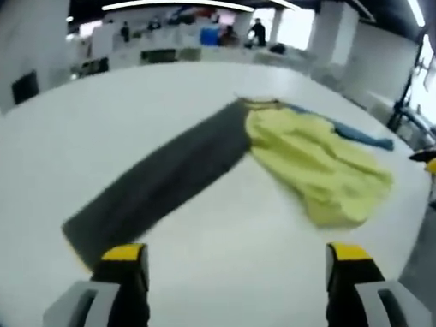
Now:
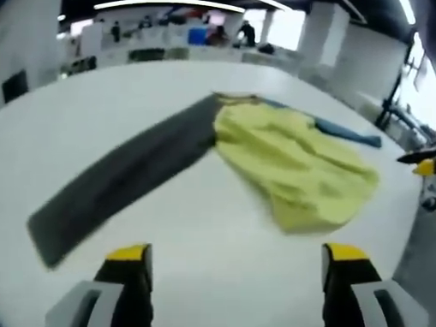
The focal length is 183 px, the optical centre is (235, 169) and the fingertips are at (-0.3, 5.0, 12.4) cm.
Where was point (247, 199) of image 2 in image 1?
[283, 201]
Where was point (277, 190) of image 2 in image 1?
[311, 192]
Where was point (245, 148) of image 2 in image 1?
[276, 153]
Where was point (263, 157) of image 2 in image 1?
[292, 160]
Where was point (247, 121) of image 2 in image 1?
[276, 127]
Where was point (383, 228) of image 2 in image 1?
[395, 226]
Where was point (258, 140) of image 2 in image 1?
[288, 145]
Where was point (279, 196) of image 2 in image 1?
[313, 197]
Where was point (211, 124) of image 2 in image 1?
[242, 129]
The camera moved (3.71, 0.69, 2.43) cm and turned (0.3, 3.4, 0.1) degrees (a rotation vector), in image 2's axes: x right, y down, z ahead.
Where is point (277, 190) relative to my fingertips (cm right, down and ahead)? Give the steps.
Match in image 1: (311, 192)
Lens distortion: too large to triangulate
Depth by eye ≈ 20.5 cm
Right of the camera = (x - centre x) · depth / focal length = (277 - 235) · 20.5 / 183 = 4.7 cm
Down from the camera = (y - centre y) · depth / focal length = (190 - 169) · 20.5 / 183 = 2.4 cm
Offset = (right, down, depth) - fingertips = (4.7, 2.4, 20.5) - (-0.3, 5.0, 12.4) = (5.0, -2.6, 8.1) cm
Between the fingers? no
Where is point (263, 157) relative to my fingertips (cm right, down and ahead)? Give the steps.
Match in image 1: (292, 160)
Lens distortion: too large to triangulate
Depth by eye ≈ 27.8 cm
Right of the camera = (x - centre x) · depth / focal length = (263 - 235) · 27.8 / 183 = 4.3 cm
Down from the camera = (y - centre y) · depth / focal length = (157 - 169) · 27.8 / 183 = -1.8 cm
Offset = (right, down, depth) - fingertips = (4.3, -1.8, 27.8) - (-0.3, 5.0, 12.4) = (4.6, -6.8, 15.4) cm
Between the fingers? no
